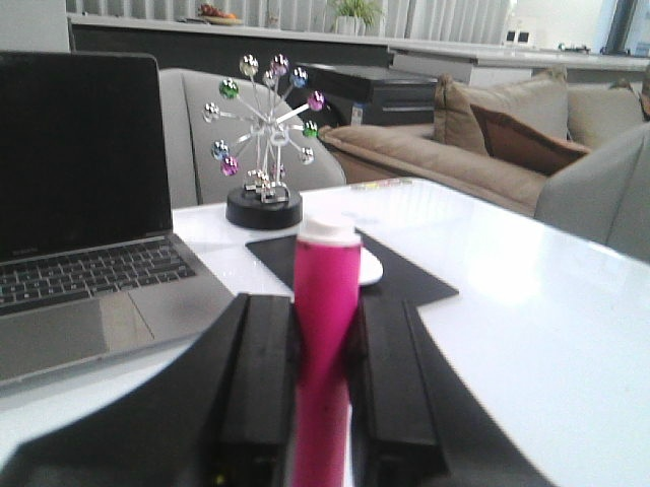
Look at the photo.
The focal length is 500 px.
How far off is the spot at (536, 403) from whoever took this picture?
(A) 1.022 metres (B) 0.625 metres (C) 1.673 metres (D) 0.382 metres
D

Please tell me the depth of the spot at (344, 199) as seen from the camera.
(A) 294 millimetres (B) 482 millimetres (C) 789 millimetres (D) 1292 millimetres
C

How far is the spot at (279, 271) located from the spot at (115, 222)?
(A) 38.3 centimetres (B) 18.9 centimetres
B

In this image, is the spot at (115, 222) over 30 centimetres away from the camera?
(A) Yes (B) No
A

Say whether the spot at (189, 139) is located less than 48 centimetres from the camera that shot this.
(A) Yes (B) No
B

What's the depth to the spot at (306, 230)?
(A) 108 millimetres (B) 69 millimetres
A

